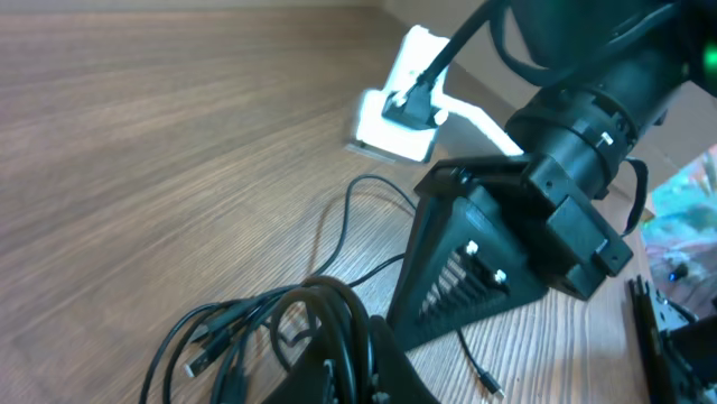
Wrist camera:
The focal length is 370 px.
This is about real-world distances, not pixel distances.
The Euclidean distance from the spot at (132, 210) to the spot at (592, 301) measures 52.8 cm.
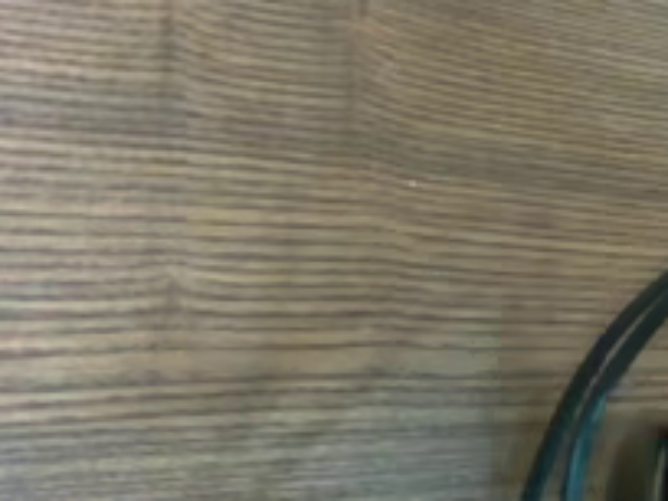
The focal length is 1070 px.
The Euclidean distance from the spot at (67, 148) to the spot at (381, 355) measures 6.8 cm.
